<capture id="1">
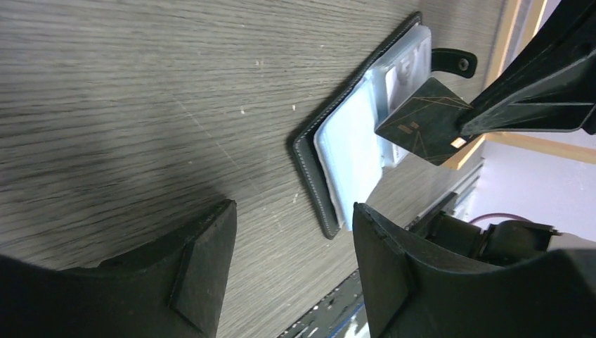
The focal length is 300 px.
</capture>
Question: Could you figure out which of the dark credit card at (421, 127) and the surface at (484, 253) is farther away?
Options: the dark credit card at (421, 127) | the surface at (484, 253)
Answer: the surface at (484, 253)

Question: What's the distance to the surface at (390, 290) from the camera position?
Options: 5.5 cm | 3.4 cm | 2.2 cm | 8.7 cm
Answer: 8.7 cm

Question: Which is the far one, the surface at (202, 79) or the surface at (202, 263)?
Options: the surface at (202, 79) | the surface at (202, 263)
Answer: the surface at (202, 79)

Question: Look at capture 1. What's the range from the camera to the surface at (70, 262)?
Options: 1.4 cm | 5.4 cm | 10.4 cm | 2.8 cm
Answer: 10.4 cm

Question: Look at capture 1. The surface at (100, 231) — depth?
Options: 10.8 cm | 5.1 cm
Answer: 10.8 cm

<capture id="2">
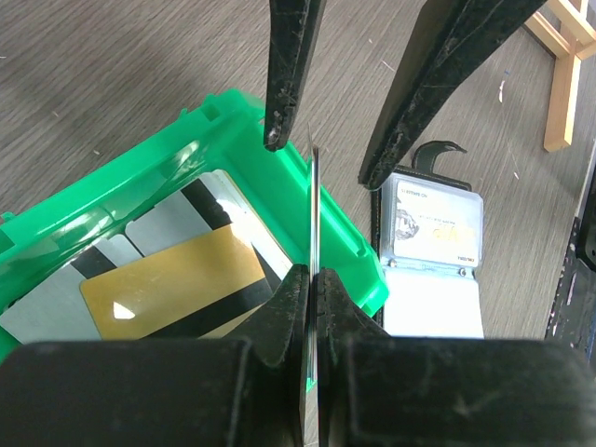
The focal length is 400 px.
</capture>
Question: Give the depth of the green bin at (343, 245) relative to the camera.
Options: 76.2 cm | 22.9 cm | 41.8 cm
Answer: 22.9 cm

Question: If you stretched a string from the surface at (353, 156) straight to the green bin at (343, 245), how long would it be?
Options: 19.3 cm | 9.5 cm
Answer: 9.5 cm

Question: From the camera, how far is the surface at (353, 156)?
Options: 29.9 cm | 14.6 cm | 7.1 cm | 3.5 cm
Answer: 29.9 cm

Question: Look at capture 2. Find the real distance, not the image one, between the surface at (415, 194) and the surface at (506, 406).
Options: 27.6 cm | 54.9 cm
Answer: 27.6 cm

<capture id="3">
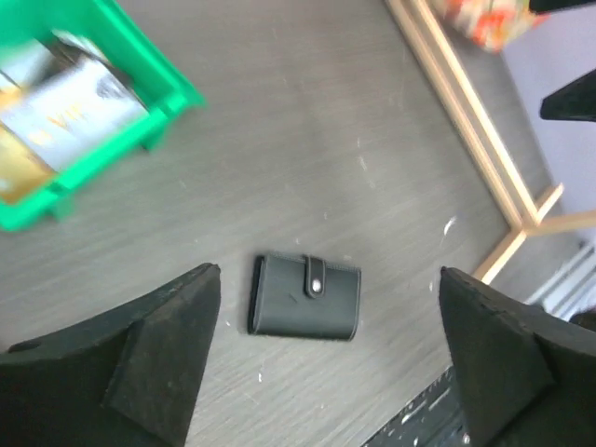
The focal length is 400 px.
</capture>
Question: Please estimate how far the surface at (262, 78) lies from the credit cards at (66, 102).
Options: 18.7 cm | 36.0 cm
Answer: 18.7 cm

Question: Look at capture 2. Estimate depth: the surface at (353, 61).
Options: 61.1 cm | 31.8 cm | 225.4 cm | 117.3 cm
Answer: 31.8 cm

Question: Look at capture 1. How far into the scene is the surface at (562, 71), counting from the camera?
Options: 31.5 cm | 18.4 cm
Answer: 18.4 cm

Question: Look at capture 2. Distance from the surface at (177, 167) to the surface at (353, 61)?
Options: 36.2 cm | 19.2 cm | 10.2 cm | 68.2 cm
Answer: 19.2 cm

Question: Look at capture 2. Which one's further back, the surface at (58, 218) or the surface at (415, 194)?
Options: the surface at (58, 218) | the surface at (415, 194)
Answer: the surface at (415, 194)

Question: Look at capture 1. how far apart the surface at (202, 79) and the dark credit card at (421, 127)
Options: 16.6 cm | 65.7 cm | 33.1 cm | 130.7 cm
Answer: 16.6 cm

